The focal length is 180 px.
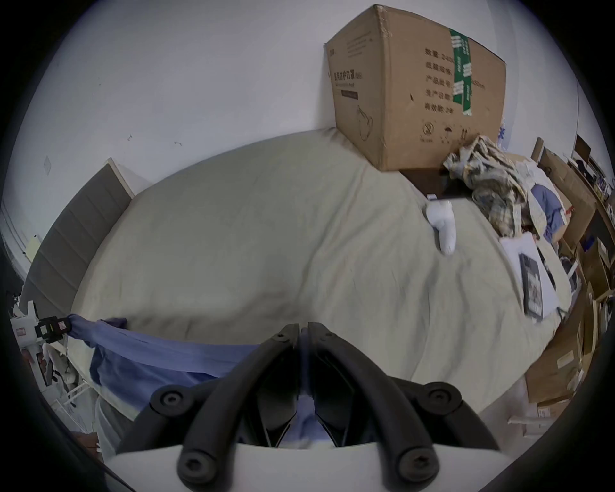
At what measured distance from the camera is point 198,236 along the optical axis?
1.362ft

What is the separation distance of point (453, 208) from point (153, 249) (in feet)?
2.73

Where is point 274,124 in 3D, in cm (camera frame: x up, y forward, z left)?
(66.9, 84.2, 18.1)

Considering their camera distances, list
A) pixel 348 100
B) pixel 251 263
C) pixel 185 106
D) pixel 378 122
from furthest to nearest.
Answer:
pixel 185 106 → pixel 348 100 → pixel 378 122 → pixel 251 263

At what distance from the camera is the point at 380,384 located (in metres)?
0.05

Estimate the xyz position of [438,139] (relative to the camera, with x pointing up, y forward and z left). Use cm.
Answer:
(32.5, 39.4, -39.7)

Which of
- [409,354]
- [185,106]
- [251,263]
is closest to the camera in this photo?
[409,354]

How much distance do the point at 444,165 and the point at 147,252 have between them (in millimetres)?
993

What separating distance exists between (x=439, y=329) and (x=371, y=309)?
0.11m

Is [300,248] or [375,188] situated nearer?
[300,248]

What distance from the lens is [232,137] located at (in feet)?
2.81

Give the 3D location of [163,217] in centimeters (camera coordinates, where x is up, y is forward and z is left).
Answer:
(10.8, 53.3, 53.2)

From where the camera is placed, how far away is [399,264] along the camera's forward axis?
285mm

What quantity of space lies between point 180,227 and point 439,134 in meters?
0.83

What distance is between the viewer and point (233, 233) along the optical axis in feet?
1.30

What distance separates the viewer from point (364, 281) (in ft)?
0.91

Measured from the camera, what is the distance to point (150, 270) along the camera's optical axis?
1.208 feet

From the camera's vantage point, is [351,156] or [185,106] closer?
[351,156]

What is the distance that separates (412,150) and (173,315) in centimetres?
72.7

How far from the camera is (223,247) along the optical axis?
37.4cm

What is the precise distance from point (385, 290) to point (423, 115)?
47.6cm

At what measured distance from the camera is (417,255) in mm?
289

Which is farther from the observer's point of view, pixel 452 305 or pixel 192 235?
pixel 192 235
